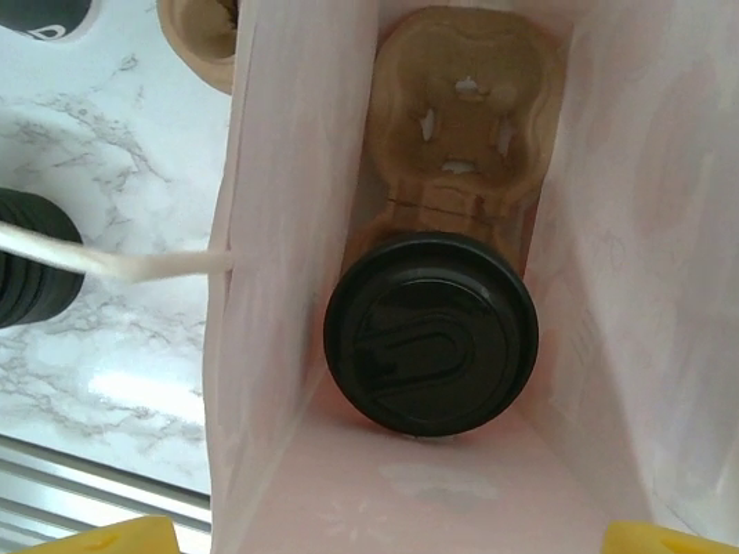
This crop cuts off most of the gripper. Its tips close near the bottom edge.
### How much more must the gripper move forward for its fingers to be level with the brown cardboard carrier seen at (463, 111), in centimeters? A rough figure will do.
31 cm

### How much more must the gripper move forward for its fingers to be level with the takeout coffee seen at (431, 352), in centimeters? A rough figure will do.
13 cm

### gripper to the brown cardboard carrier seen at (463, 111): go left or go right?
Right

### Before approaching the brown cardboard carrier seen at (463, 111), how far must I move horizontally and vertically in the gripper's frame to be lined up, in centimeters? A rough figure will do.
Right 5 cm, up 6 cm

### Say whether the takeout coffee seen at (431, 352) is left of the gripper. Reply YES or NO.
NO

